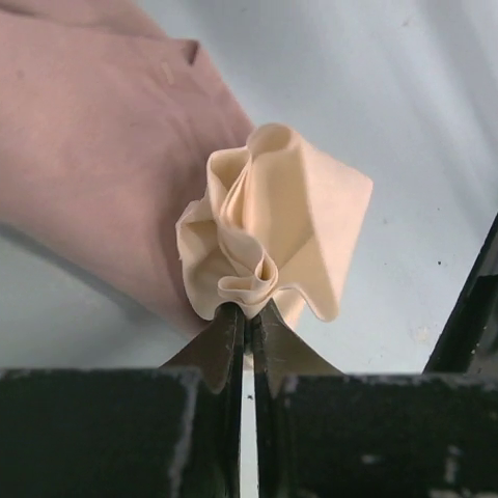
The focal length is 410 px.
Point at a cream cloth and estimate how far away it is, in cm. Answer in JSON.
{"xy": [272, 230], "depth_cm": 12.8}
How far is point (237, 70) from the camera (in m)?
0.184
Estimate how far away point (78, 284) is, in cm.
13.4
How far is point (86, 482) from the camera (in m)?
0.030
